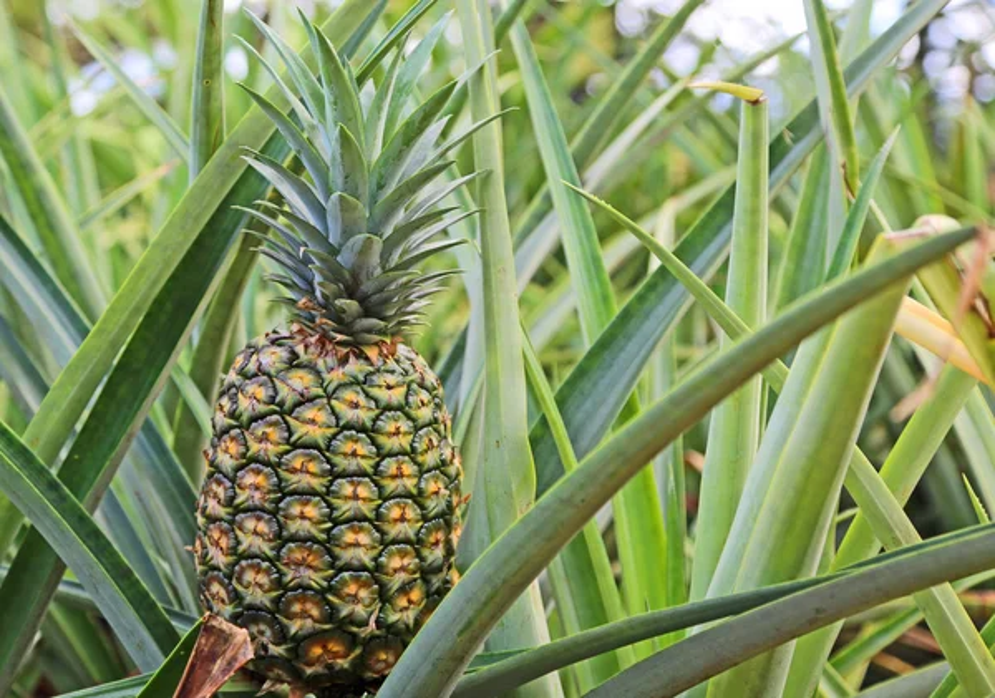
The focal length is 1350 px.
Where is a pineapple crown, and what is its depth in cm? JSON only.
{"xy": [357, 191], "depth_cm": 71.1}
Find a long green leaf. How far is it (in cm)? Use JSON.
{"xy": [596, 320], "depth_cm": 79.5}
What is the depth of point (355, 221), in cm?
70.5
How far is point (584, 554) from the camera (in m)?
0.73
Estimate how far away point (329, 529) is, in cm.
68.9
